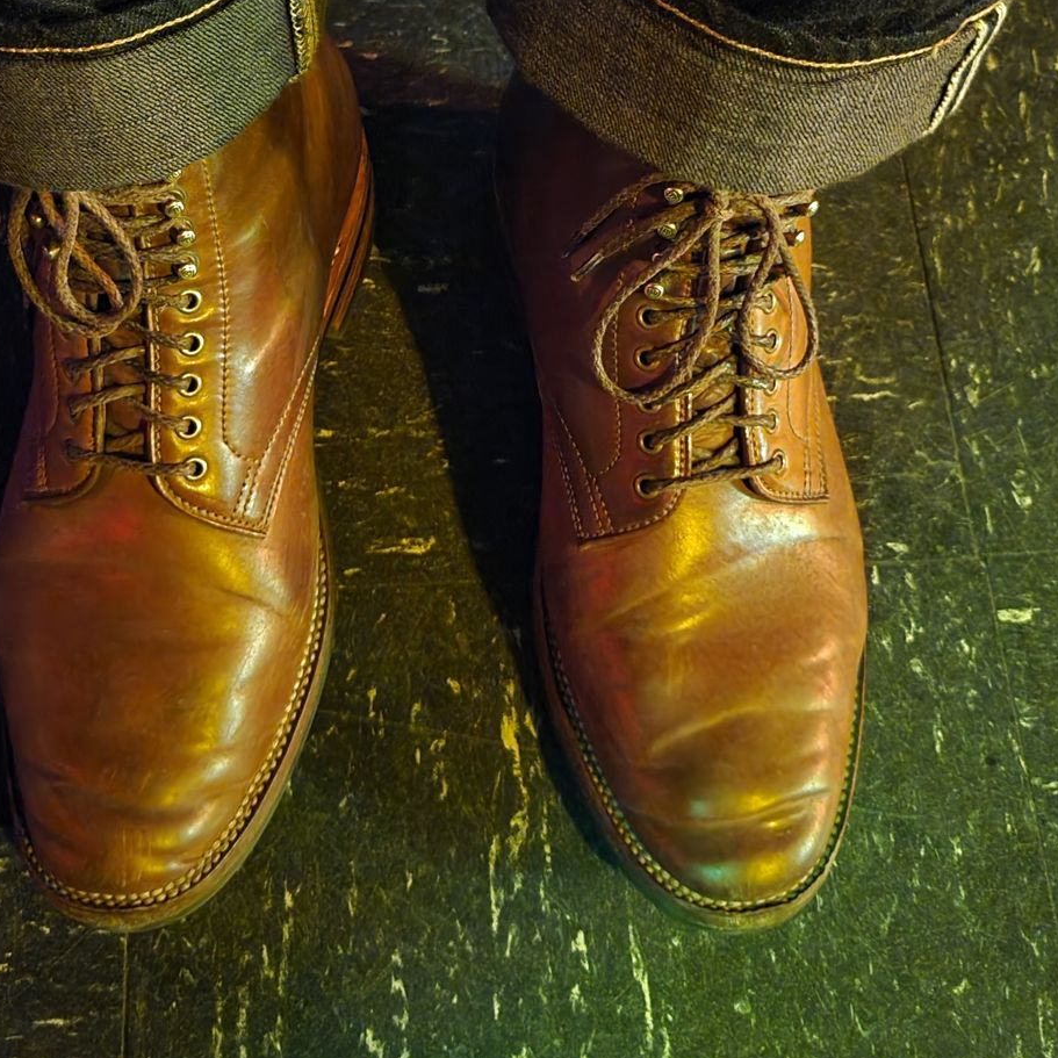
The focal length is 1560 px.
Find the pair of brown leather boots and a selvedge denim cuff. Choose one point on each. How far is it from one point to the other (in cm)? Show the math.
Pair of brown leather boots: pixel (239, 533), depth ≈ 53.6 cm
Selvedge denim cuff: pixel (705, 65), depth ≈ 41.3 cm
Difference in the image plane ≈ 19.6 cm
Depth difference = 53.6 − 41.3 = 12.3 cm
Distance = √(difference in the image plane² + depth difference²) = √(19.6² + 12.3²) = 23.1 cm
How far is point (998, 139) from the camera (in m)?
0.654
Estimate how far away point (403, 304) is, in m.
0.637
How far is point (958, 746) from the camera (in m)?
0.572
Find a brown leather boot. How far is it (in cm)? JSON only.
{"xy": [175, 509], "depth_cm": 52.9}
